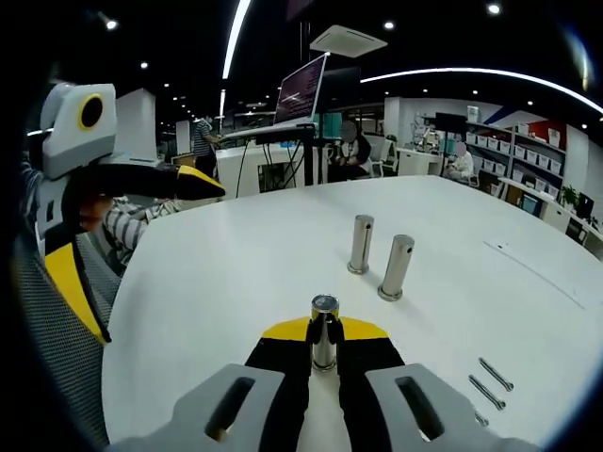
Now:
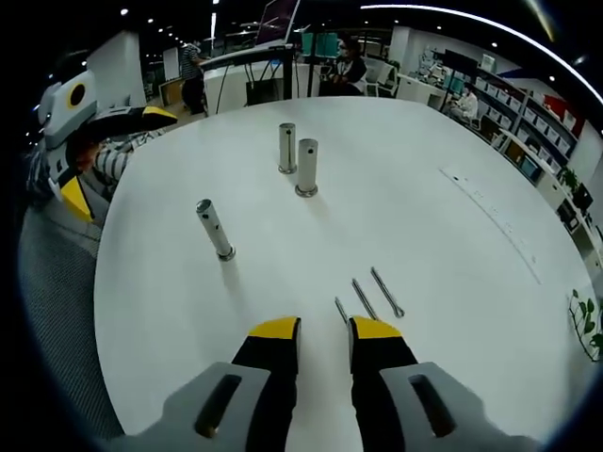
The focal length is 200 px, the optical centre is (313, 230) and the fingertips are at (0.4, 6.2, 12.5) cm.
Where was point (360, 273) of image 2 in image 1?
[472, 367]
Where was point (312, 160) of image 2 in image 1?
[407, 260]
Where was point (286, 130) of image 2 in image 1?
[366, 224]
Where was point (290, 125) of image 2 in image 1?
[368, 218]
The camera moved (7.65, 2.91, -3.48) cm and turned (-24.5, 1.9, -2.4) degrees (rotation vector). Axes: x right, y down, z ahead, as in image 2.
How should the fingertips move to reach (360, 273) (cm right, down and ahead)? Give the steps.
Match in image 1: (472, 367)
Lens distortion: too large to triangulate
Depth by eye ~ 16.8 cm
Right of the camera = (x - centre x) * depth / focal length = (360 - 313) * 16.8 / 200 = 3.9 cm
Down from the camera = (y - centre y) * depth / focal length = (273 - 230) * 16.8 / 200 = 3.6 cm
From the fingertips = (right, down, depth) - fingertips = (3.9, 3.6, 16.8) - (0.4, 6.2, 12.5) = (3.5, -2.6, 4.3) cm
Between the fingers? no
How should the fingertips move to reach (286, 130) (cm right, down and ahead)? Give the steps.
Match in image 1: (366, 224)
Lens distortion: small
With the camera's turn undone = (366, 224) rotated by (24.5, -1.9, 2.4) degrees = (366, 134)
Parallax in x = 366 - 286 = 80 px
Pixels from centre = 366 - 313 = 53 px
Depth = (focal length * move right - pixels from centre * move ahead) / parallax = (200 * 7.65 - 53 * (-3.48)) / 80 = (1530 - (-184.44)) / 80 = 1714.44 / 80 = 21.4 cm
Right of the camera ~ -3.2 cm
Down from the camera ~ -11.9 cm
From the fingertips = (right, down, depth) - fingertips = (-3.2, -11.9, 21.4) - (0.4, 6.2, 12.5) = (-3.6, -18.1, 8.9) cm
Between the fingers? no
